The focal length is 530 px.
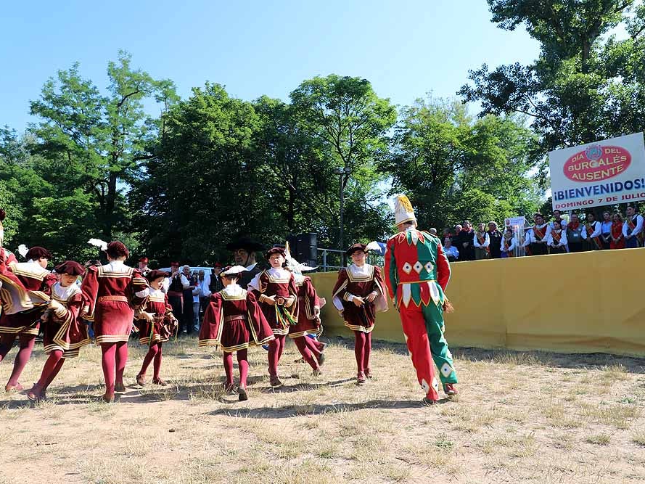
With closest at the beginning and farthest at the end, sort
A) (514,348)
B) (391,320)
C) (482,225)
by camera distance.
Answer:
(514,348) → (391,320) → (482,225)

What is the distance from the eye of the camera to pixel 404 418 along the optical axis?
495 cm

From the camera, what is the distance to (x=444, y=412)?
5.07m

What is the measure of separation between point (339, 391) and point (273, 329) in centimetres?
122

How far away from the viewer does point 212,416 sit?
209 inches

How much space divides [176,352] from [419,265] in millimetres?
6607

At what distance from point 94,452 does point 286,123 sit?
27.6 m

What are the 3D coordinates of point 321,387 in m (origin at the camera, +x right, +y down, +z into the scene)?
(-0.01, 1.79, 6.61)

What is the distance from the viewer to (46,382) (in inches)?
241

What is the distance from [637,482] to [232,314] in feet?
14.2

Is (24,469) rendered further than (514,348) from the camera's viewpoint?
No

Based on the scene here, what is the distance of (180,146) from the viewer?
2946 cm

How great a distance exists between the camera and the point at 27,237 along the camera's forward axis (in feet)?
96.1

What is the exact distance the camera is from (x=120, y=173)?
32.3 meters

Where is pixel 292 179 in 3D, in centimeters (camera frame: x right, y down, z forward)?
(-178, -363, 3111)

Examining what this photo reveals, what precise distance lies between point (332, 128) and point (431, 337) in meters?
26.6

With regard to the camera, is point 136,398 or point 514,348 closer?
point 136,398

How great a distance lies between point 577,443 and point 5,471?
417cm

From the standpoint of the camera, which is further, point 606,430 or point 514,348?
point 514,348

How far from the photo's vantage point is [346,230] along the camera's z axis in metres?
30.6

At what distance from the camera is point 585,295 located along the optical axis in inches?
327

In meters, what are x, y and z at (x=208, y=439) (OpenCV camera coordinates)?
(-0.96, 1.66, 4.47)

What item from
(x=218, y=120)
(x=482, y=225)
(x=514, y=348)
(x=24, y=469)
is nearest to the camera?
(x=24, y=469)
